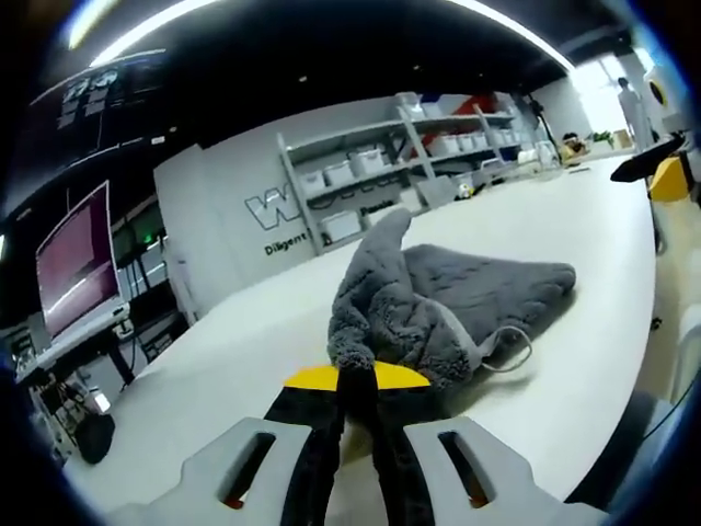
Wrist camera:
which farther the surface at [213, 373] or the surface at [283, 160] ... the surface at [283, 160]
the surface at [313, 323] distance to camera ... 0.3 metres
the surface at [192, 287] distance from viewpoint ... 2.2 metres
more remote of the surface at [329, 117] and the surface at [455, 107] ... the surface at [455, 107]
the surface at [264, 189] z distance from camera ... 2.7 metres
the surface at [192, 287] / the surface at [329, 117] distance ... 2.9 metres
